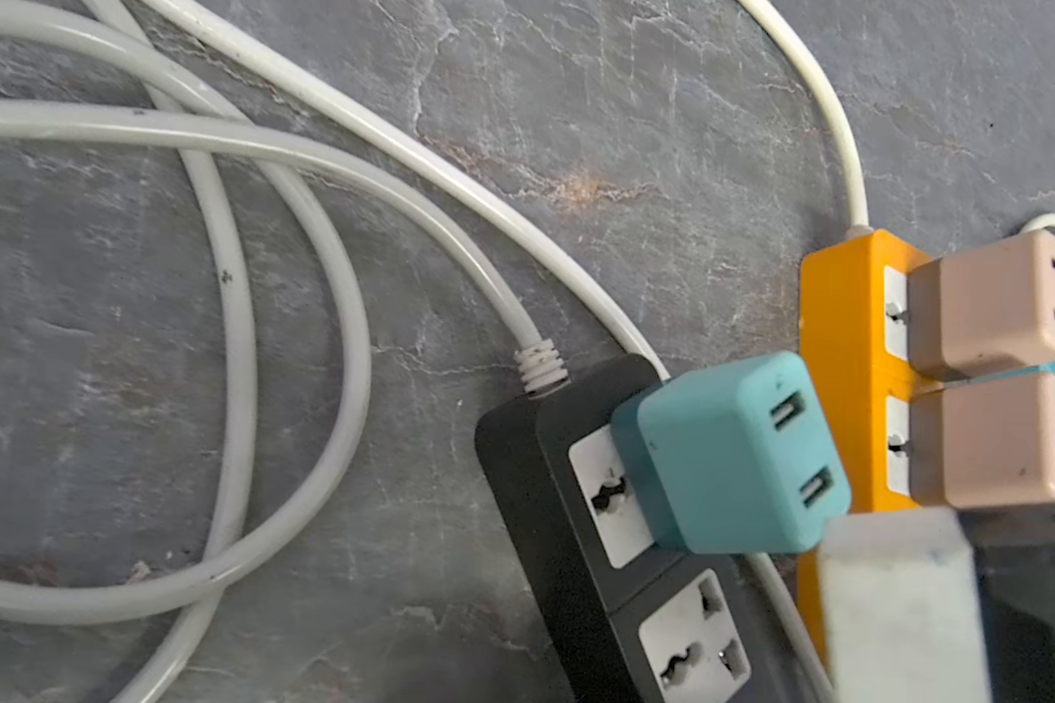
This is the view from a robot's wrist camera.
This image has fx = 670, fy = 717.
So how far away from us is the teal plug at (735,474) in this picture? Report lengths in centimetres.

15.5 centimetres from the camera.

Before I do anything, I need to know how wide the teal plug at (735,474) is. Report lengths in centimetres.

Probably around 4.8 centimetres.

